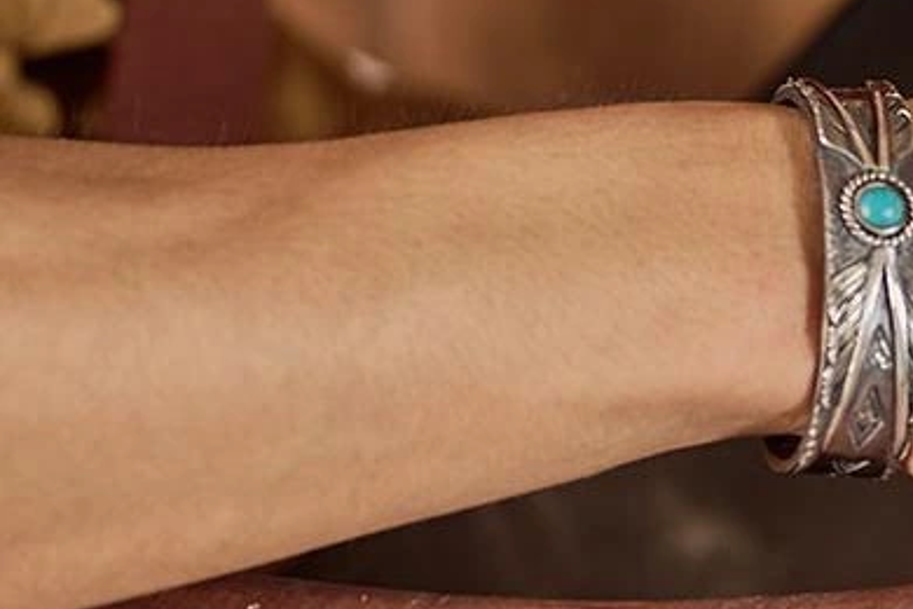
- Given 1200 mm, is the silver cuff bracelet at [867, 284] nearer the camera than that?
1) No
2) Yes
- 2
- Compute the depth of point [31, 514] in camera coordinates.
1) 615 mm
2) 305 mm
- 1
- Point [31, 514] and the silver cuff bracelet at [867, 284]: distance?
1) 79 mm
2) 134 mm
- 2
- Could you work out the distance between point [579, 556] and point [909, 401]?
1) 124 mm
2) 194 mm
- 2
